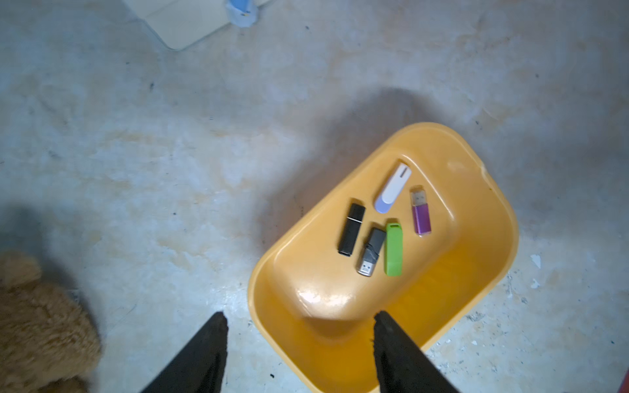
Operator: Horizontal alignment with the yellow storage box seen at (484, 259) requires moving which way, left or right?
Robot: Right
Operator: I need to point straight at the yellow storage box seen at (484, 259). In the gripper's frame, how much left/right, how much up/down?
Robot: 17.5 centimetres to the right, 6.0 centimetres down
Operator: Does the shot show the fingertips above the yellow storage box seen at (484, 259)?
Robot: No
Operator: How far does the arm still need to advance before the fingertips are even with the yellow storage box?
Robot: About 10.4 centimetres
